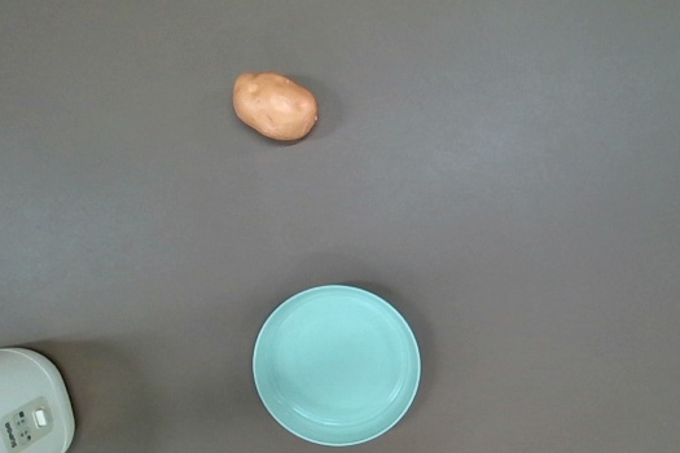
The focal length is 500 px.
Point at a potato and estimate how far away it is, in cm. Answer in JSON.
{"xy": [275, 108], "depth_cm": 53.0}
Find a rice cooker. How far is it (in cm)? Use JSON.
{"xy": [16, 427], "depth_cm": 52.3}
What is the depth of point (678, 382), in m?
0.627
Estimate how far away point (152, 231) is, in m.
0.600
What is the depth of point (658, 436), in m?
0.637
